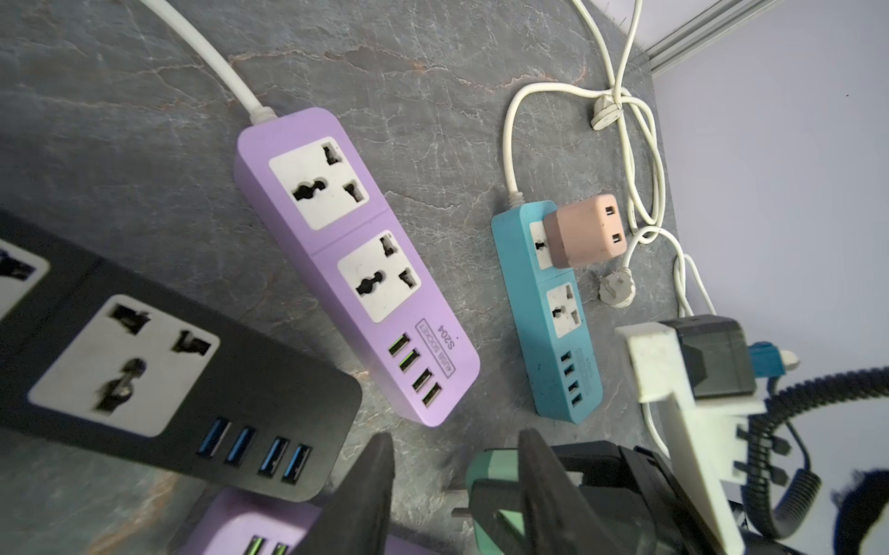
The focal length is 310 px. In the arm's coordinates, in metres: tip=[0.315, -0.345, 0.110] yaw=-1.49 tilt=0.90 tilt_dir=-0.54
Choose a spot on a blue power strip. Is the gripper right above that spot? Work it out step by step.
Blue power strip: pixel (541, 287)
Spot straight below the gripper: (343, 409)
Gap right in the picture ≈ 0.128 m
Gap up in the picture ≈ 0.070 m
Picture right, in the arm's axes = (cos(yaw), sin(yaw)) = (cos(-1.49), sin(-1.49)) = (0.081, -0.997)
Picture up, in the arm's axes = (-sin(yaw), cos(yaw)) = (0.997, 0.081)
Move = gap right · picture right + gap up · picture up = 0.128 · (0.081, -0.997) + 0.070 · (0.997, 0.081) = (0.080, -0.122) m
Goal = tip + move = (0.315, -0.345) + (0.080, -0.122) = (0.395, -0.467) m
Distance to move = √(0.080² + (-0.122)²) = 0.146 m
Lined up (within 0.02 m)? 0.146 ≥ 0.02, so no
